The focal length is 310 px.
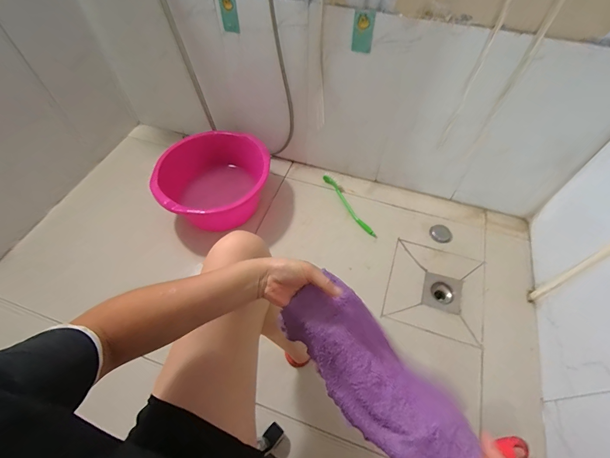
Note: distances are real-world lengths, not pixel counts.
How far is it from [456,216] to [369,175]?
38.6 cm

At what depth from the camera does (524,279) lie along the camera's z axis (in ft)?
3.628

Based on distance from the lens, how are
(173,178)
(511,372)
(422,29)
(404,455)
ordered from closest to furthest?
(404,455), (422,29), (511,372), (173,178)

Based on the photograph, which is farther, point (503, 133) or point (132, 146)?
point (132, 146)

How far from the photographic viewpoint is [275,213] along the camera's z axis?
1247 millimetres

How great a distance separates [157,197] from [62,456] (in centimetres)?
87.1

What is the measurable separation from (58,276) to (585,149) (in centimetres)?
178.8

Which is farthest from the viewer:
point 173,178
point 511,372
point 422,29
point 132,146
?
point 132,146

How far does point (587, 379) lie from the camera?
2.492 ft

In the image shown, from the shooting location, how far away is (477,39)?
79.7cm

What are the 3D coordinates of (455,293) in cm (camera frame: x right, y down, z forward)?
(51.7, 22.1, 107.0)

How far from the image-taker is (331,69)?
994 mm

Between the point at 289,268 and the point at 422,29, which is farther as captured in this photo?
the point at 422,29

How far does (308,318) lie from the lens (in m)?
0.459

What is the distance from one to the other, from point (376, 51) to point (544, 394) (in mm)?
1104

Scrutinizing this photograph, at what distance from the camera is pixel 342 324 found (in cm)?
45.7

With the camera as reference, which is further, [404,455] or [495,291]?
[495,291]

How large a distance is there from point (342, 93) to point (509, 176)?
26.31 inches

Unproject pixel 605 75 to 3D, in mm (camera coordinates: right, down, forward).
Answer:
(771, -393, 799)

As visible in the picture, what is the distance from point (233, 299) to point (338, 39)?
0.845 metres

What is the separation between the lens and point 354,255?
1.129 metres

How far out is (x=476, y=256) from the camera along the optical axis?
1.153 m

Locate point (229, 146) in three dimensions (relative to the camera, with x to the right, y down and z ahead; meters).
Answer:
(-0.291, -0.318, 1.204)
